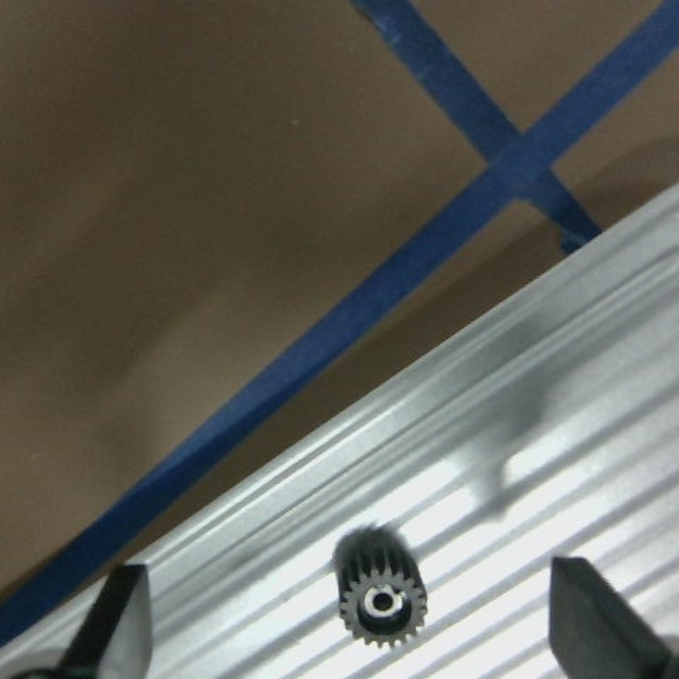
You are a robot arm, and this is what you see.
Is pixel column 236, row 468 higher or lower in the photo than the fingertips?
Higher
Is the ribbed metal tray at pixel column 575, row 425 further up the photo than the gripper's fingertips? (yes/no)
Yes
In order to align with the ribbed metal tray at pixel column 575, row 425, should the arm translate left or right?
right
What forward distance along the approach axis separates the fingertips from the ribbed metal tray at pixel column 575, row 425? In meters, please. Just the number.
0.009
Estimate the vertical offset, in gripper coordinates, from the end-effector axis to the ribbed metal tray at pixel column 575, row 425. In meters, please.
0.036 up
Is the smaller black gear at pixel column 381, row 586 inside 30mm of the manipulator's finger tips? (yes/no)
Yes
